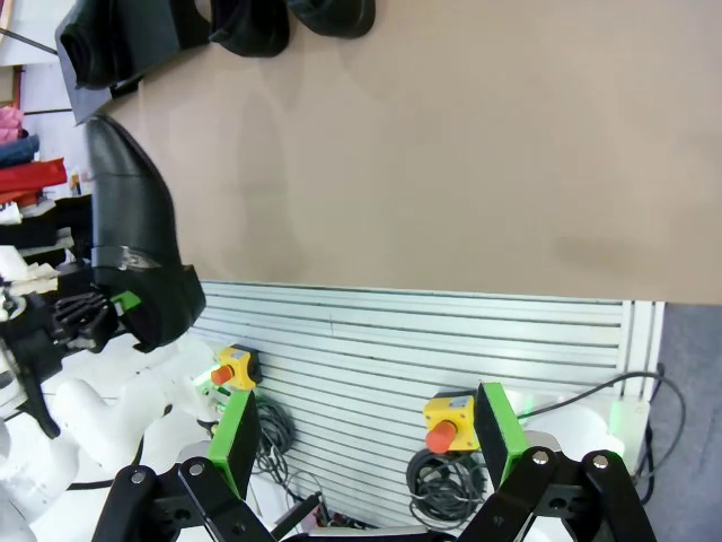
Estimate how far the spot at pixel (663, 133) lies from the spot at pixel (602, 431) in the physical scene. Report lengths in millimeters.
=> It comes to 400 millimeters.
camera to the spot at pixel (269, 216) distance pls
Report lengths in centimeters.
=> The camera is 55.2 centimeters from the spot at pixel (269, 216).
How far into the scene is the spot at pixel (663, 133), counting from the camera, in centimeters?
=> Around 27.9 centimeters.
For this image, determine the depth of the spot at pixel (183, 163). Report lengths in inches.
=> Roughly 24.8 inches from the viewpoint.
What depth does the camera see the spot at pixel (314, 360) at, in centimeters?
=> The depth is 77.9 centimeters.
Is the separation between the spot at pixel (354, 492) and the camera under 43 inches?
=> Yes.
